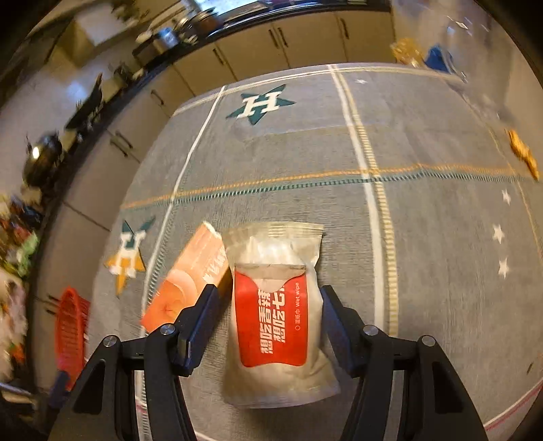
Question: The red label located at (x=276, y=322) and the flat orange cardboard box located at (x=185, y=285): distance? No need to be exact. Say it as you would aloud.
Answer: three inches

Question: How far from the camera would you say the red label located at (x=276, y=322) is? No need to be exact. Say it as you would aloud.
Answer: four inches

Question: Need depth of the flat orange cardboard box located at (x=185, y=285) from the camera. No need to be exact. Say it as you would aloud.
Answer: six inches

